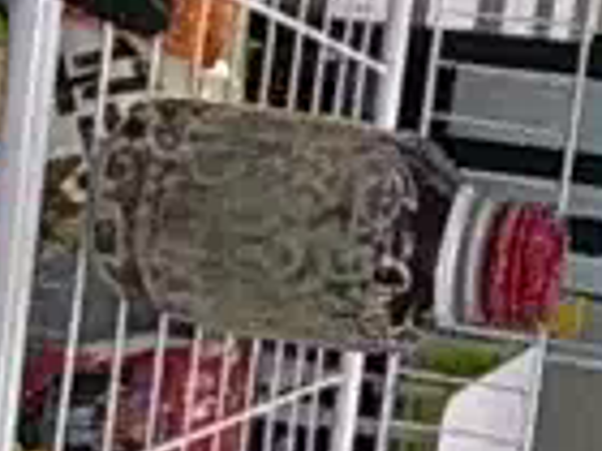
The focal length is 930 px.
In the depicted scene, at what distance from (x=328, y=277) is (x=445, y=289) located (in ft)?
0.10

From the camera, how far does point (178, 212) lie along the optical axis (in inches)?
10.43

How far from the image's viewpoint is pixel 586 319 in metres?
2.10

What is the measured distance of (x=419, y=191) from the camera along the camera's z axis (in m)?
0.25

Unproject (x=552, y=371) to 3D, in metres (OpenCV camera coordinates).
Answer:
(0.586, 0.344, 2.120)

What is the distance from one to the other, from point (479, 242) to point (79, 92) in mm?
301

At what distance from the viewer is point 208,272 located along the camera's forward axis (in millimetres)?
264

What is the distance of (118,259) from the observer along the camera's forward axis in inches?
10.98

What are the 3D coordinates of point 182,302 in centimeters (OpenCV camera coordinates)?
(-3.1, 2.2, 27.4)

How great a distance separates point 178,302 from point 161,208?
2.7 centimetres

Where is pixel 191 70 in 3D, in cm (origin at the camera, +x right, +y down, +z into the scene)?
(-5.0, -7.6, 49.4)

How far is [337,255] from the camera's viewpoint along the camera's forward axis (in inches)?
9.75

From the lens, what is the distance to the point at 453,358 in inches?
71.79

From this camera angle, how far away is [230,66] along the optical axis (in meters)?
0.52

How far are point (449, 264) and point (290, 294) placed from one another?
0.04 m

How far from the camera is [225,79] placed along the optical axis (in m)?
0.52
